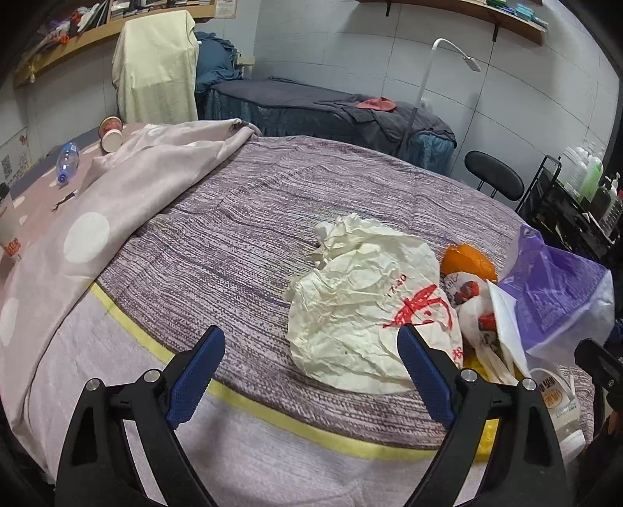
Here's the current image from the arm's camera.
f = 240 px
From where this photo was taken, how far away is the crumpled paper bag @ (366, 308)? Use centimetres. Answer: Approximately 16.1 cm.
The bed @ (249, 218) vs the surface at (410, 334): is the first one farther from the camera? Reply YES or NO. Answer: YES
